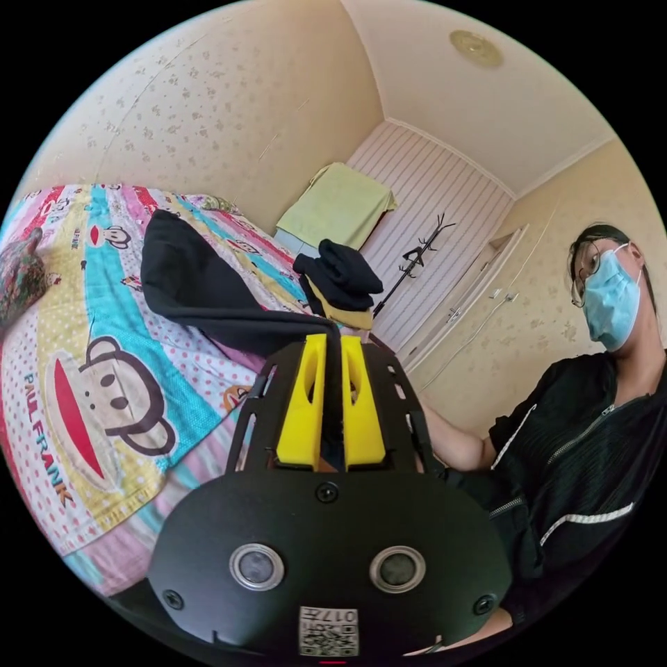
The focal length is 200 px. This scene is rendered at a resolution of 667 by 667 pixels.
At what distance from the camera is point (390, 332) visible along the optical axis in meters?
2.75

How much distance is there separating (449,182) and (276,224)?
231.6 cm

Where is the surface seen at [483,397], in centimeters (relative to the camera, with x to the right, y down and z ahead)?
(71.8, 28.1, 77.6)

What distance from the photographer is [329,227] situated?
205.3 cm

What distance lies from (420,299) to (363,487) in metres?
2.75

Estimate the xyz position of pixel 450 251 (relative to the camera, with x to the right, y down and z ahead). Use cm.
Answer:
(147.5, -115.5, 214.6)

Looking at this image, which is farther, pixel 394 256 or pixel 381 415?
pixel 394 256

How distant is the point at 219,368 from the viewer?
11.56 inches

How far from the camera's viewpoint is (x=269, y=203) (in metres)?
1.78

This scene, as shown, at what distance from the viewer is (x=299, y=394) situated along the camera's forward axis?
0.08 m

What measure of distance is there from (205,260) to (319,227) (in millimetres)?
1912

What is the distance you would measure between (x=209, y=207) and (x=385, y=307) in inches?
91.23

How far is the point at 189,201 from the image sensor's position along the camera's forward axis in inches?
36.56

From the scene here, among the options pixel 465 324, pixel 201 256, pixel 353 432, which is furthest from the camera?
pixel 465 324

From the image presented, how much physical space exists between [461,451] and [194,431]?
1.649ft

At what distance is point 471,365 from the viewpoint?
105.0cm

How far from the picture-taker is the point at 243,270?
667 mm

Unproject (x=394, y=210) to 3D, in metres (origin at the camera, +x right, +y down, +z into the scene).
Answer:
(0.750, -1.694, 2.185)

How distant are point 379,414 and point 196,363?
0.32 metres

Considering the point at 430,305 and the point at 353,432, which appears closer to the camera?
the point at 353,432

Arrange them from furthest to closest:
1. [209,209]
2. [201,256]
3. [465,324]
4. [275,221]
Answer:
[275,221] > [465,324] > [209,209] > [201,256]

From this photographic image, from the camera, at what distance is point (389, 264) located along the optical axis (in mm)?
2469
